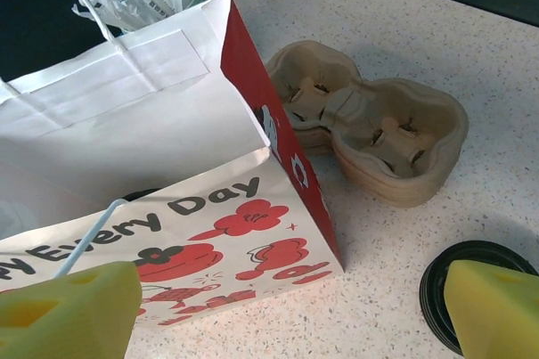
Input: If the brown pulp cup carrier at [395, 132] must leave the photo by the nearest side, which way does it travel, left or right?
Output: right
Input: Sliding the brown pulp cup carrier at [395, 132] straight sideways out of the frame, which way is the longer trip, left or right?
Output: left
